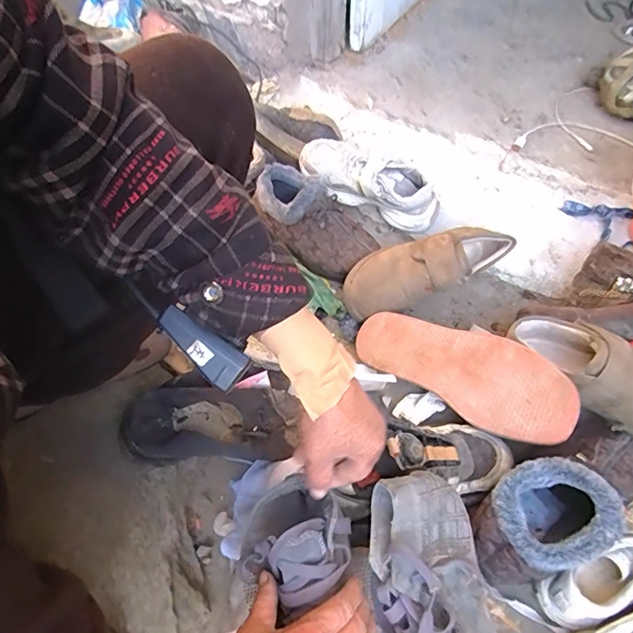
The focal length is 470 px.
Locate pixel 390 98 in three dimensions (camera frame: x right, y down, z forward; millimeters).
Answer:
(149, -444, 956)

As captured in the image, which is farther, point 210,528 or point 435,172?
point 435,172

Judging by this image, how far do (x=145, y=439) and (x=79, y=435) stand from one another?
10.3cm

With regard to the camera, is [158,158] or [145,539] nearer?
[158,158]

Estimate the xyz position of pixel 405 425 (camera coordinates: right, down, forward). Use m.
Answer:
(0.098, 0.120, 0.513)

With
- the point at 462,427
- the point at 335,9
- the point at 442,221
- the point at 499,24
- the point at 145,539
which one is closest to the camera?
the point at 145,539

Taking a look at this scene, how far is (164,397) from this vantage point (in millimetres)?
526

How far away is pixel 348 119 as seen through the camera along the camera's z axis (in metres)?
0.932

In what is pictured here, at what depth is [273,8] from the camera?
0.902 metres

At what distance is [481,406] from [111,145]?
1.509 ft

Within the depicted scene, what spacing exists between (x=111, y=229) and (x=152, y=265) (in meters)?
0.042

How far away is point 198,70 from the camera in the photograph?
33.7 cm

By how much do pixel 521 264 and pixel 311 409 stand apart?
1.824 ft

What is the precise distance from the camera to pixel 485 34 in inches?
42.84

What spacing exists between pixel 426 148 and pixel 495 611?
741 millimetres

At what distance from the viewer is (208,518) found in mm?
541

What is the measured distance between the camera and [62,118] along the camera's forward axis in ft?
0.782

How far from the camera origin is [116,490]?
52.0 cm

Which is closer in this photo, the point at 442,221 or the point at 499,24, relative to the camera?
the point at 442,221

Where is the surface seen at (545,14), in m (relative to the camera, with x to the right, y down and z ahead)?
(0.560, -0.738, 1.153)

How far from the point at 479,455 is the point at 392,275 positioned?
0.259 metres

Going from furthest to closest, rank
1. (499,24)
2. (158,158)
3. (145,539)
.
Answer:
(499,24) → (145,539) → (158,158)

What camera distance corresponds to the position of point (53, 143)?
0.810 ft
